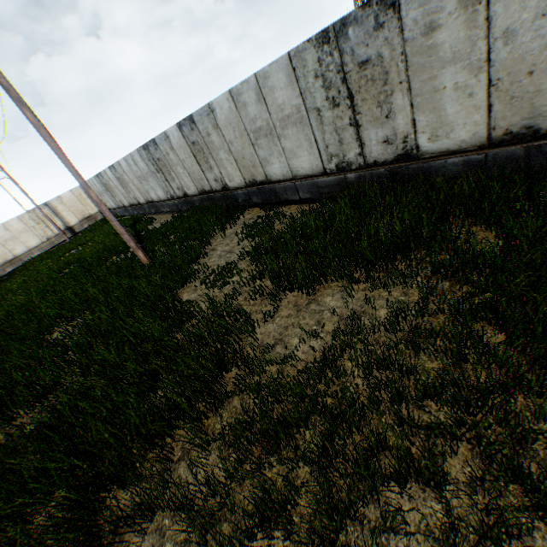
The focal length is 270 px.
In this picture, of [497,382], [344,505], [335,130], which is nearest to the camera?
[344,505]

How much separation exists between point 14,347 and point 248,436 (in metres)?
9.47

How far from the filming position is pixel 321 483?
2.50 m

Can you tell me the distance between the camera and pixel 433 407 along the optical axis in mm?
2879

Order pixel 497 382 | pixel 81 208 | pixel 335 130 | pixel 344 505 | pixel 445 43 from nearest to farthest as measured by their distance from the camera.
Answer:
pixel 344 505, pixel 497 382, pixel 445 43, pixel 335 130, pixel 81 208

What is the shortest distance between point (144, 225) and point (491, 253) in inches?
613

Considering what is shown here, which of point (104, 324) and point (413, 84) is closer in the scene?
point (413, 84)

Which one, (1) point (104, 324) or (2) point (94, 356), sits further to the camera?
(1) point (104, 324)

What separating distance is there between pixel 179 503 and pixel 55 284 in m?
14.4

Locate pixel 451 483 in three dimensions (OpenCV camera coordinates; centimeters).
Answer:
(141, 166, 217)

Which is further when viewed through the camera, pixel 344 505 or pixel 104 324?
pixel 104 324

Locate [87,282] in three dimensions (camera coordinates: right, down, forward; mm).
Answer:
(-7200, 348, 10594)

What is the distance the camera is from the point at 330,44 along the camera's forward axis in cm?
563

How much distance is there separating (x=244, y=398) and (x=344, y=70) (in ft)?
21.8

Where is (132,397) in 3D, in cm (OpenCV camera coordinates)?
(-227, 198, 439)

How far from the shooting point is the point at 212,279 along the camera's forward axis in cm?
704

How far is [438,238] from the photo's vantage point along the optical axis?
4.66m

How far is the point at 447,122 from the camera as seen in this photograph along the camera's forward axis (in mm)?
5223

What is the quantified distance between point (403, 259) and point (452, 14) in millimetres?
3895

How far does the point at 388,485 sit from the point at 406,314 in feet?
7.04

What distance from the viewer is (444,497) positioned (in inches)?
91.4

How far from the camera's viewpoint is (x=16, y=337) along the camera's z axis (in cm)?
888

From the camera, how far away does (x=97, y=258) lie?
534 inches
